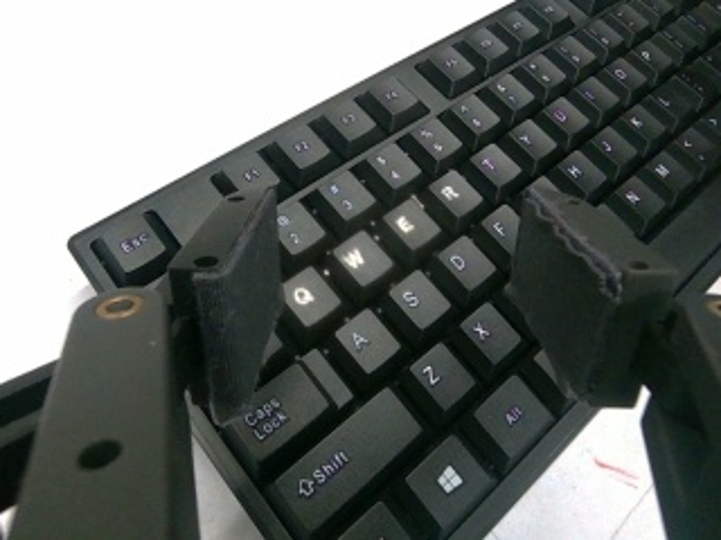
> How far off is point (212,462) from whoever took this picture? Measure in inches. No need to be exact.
5 inches
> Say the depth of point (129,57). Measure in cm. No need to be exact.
18 centimeters
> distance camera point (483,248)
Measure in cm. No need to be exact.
15 centimeters
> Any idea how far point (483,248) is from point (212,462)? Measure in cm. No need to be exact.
10 centimeters
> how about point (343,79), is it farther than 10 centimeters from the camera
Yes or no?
Yes
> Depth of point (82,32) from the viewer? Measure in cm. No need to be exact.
19 centimeters
